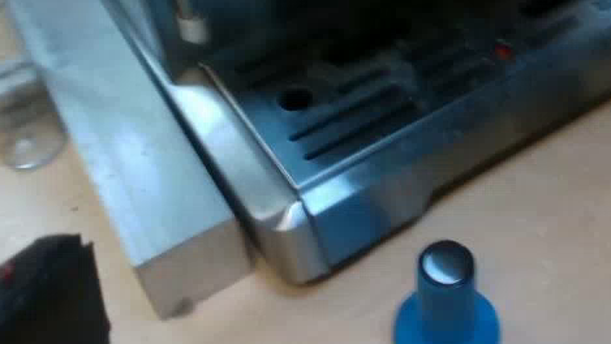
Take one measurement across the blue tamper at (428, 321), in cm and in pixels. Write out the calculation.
Actual size ≈ 4.7 cm
Endpoints: (393, 336), (485, 298)
Apparent size = √((485 - 393)² + (336 - 298)²) = 100 px
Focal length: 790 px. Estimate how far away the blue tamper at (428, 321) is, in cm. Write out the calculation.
Distance = focal length · actual size / apparent size = 790 · 4.7 / 100 = 37.1 cm
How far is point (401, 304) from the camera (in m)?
0.382
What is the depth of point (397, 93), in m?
0.417
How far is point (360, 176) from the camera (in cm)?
38.4
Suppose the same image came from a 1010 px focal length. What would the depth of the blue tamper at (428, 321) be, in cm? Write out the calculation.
Distance = focal length · actual size / apparent size = 1010 · 4.7 / 100 = 47.5 cm
